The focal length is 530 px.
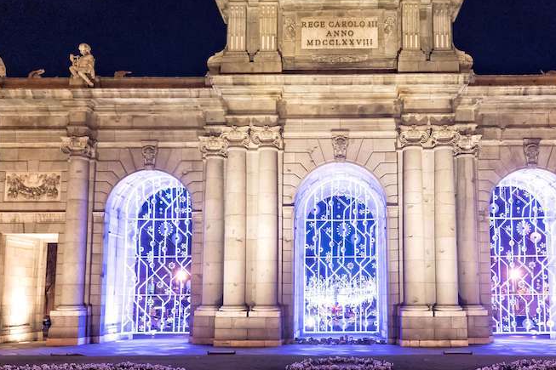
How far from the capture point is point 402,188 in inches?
823

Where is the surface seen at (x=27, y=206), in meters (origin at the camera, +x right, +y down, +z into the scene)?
(-10.41, 0.96, 23.85)

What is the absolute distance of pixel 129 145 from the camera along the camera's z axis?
931 inches

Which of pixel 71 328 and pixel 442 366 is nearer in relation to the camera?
pixel 442 366

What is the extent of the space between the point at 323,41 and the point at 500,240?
39.5ft

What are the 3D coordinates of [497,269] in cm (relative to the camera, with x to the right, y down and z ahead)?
(1053, 402, 2441)

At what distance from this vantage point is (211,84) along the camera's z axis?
21712mm

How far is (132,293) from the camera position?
25137 millimetres

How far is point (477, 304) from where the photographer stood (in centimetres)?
1976

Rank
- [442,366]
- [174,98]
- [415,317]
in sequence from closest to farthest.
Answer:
[442,366], [415,317], [174,98]

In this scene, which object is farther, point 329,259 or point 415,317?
point 329,259

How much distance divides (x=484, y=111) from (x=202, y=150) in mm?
11841

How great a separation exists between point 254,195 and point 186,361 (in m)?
7.49

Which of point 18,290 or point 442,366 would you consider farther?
point 18,290

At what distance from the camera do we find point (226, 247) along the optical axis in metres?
20.9

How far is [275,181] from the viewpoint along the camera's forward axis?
21.3 metres

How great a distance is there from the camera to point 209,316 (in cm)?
2068

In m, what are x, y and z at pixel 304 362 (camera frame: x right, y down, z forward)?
(0.73, 4.84, 14.28)

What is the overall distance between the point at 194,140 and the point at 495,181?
505 inches

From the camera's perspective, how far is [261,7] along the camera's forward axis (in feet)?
73.6

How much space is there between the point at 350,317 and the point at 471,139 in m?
9.53

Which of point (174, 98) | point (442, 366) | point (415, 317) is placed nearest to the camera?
point (442, 366)

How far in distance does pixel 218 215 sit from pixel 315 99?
618 centimetres
